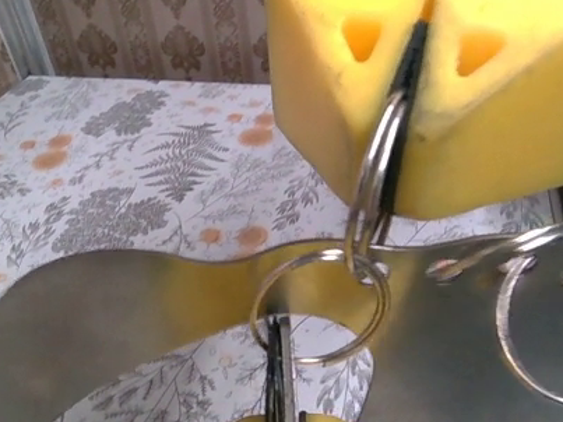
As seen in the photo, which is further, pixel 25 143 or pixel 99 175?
pixel 25 143

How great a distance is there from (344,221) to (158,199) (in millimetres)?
189

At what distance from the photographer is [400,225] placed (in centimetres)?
49.0

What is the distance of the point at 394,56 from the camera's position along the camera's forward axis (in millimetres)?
65

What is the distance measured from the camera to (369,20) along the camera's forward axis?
0.067 meters

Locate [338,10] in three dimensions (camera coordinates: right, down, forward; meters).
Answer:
(0.007, -0.024, 0.067)

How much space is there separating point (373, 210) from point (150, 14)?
2.613 ft

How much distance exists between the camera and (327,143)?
0.236 feet

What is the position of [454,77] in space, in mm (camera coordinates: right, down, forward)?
(19, -15, 61)

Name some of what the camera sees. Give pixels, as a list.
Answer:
- keyring (264, 298)

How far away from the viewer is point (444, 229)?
0.482 metres

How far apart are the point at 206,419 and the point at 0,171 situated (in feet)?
1.378

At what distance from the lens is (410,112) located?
62 millimetres

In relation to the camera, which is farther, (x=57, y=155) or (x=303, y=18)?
(x=57, y=155)

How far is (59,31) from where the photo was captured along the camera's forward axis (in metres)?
0.841

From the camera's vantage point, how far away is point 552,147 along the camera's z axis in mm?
75
